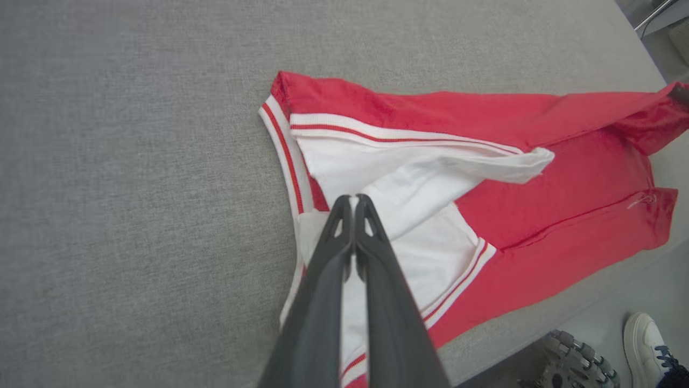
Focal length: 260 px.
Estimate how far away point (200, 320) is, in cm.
15.0
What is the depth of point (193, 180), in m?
0.162
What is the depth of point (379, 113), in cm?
19.9
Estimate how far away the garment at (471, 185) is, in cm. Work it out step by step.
Physical size ≈ 19.6 cm
Opposite edges: (467, 329), (474, 94)
Size in pixels = √((474 − 467)² + (329 − 94)²) = 235 px
Depth = focal length × physical size ÷ size in pixels = 260 × 19.6 ÷ 235 = 21.7 cm
